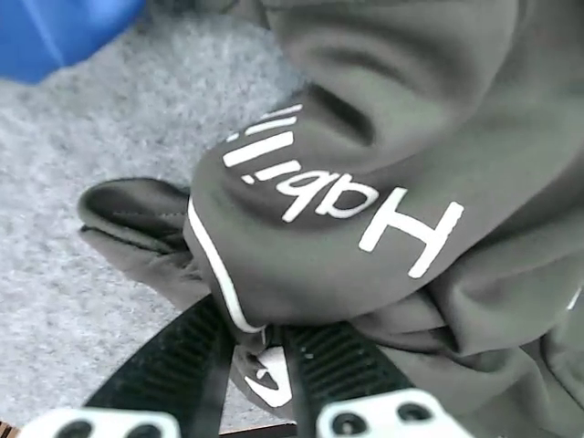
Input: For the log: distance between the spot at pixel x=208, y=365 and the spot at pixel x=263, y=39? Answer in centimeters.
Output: 7.7
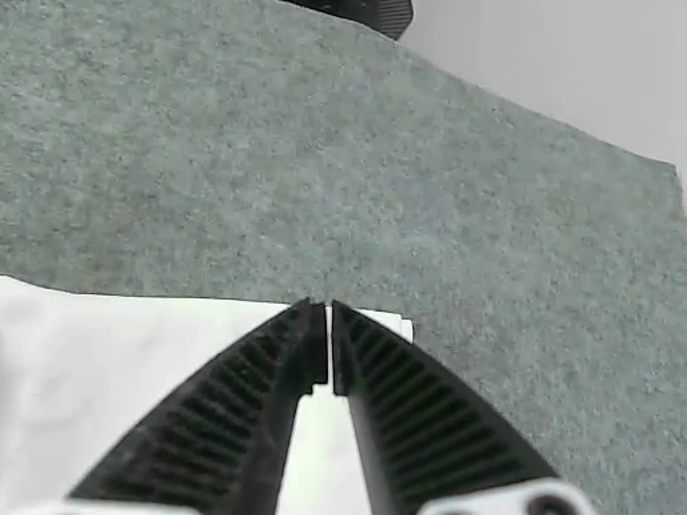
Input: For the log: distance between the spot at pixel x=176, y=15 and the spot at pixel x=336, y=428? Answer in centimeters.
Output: 23.5
